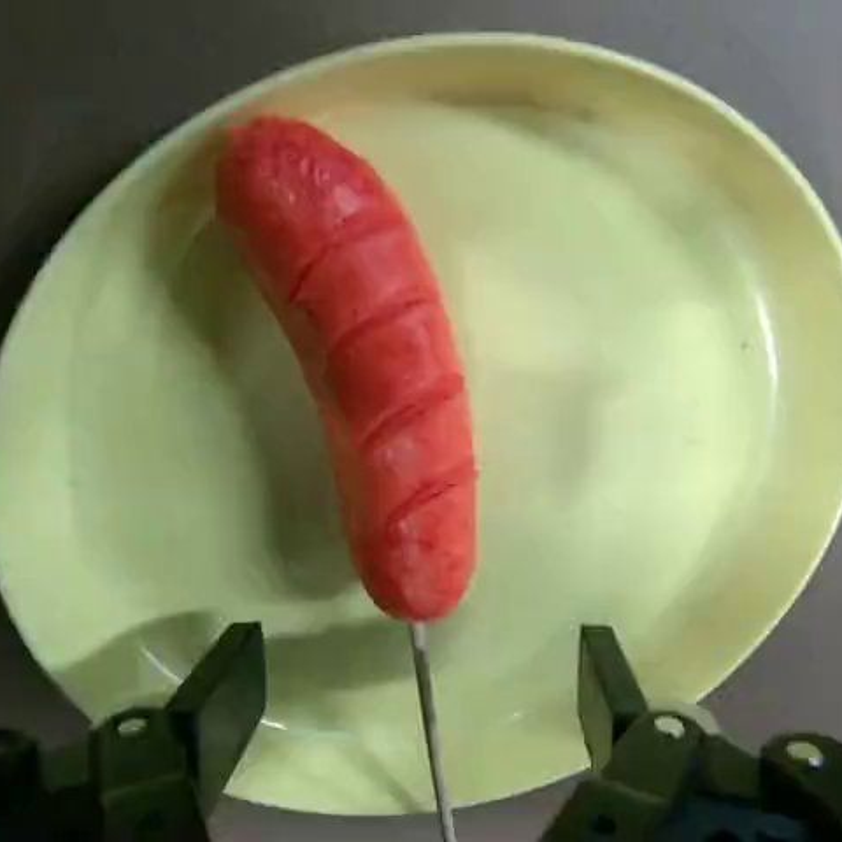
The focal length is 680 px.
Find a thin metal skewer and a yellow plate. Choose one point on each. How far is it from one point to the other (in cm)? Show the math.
Thin metal skewer: pixel (427, 720), depth ≈ 16.2 cm
Yellow plate: pixel (632, 385), depth ≈ 16.0 cm
Gap across the image ≈ 9.3 cm
Depth gap = 16.2 - 16.0 = 0.2 cm
Straight-line distance = sqrt(gap across the image^2 + depth gap^2) = sqrt(9.3^2 + 0.2^2) = 9.3 cm
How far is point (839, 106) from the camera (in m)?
0.14
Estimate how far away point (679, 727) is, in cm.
10.1
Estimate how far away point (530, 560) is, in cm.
17.7
